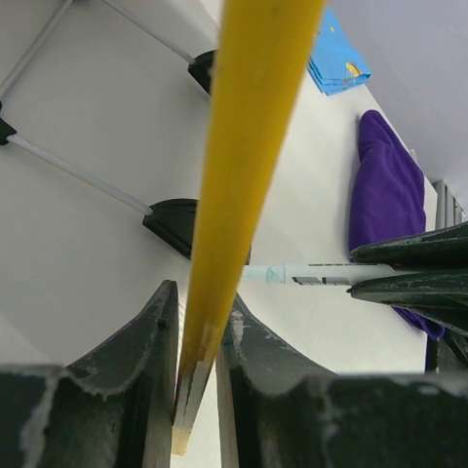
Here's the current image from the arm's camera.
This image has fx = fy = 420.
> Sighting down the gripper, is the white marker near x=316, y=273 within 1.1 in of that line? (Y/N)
N.
